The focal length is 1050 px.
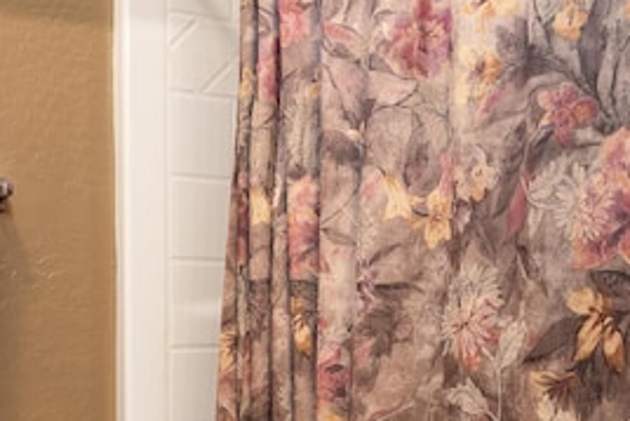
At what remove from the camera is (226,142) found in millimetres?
2110

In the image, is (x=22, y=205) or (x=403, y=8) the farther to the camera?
(x=22, y=205)

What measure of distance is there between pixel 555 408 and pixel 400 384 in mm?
236

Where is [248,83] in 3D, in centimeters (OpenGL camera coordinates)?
(-11, 20, -166)

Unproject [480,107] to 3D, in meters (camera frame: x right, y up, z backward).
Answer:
(0.20, 0.12, -1.32)

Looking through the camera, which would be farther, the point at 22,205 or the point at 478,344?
the point at 22,205

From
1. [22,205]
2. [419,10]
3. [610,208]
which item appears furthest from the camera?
[22,205]

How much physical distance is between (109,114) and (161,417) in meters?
0.59

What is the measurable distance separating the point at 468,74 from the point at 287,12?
0.36 metres

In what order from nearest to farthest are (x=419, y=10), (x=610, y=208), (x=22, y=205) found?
(x=610, y=208), (x=419, y=10), (x=22, y=205)

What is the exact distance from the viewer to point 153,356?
1.97 meters

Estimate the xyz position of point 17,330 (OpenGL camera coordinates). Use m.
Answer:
(-0.54, -0.22, -1.87)

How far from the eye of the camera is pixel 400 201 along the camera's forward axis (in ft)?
4.58

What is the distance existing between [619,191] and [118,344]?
3.58 ft

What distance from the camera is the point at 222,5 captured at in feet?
7.06

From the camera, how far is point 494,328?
1286mm

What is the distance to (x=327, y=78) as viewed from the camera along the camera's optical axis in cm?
149

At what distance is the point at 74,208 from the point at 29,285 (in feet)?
0.56

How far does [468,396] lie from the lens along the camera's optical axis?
1305 millimetres

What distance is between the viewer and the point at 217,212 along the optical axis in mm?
2068

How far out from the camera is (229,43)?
7.05 ft

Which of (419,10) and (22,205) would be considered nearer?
(419,10)

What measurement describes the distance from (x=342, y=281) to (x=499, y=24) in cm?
39
